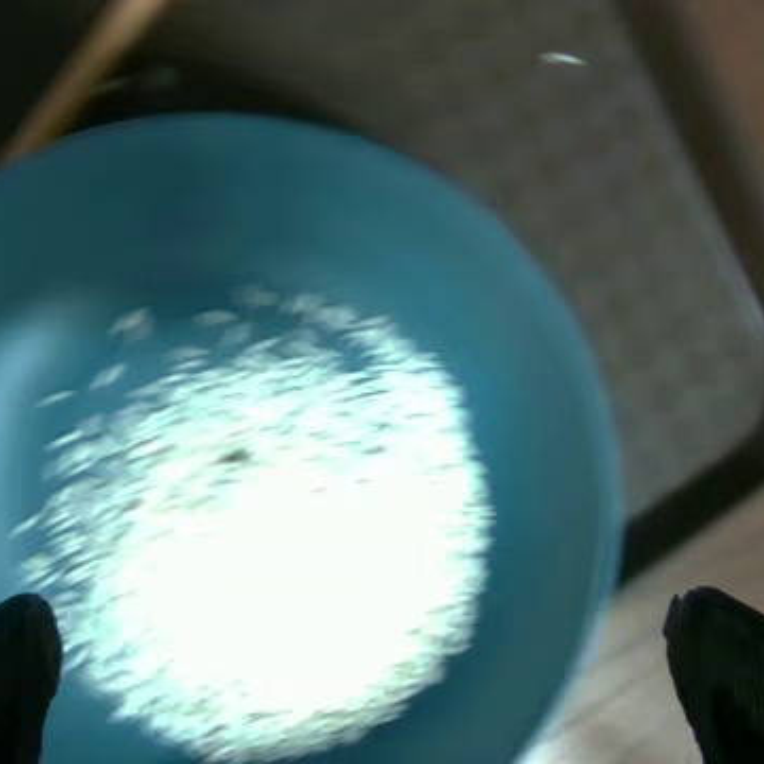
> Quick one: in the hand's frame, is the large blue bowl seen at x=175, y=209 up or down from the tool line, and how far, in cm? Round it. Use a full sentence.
The TCP, moving up or down in the gripper frame to center on the large blue bowl seen at x=175, y=209, needs to go 3 cm up.
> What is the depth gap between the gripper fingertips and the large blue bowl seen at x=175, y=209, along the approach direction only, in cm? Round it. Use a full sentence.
For the fingertips to be even with the large blue bowl seen at x=175, y=209, the arm must advance 12 cm.
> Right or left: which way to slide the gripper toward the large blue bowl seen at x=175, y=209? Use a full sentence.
Relative to my fingers, the large blue bowl seen at x=175, y=209 is on my left.
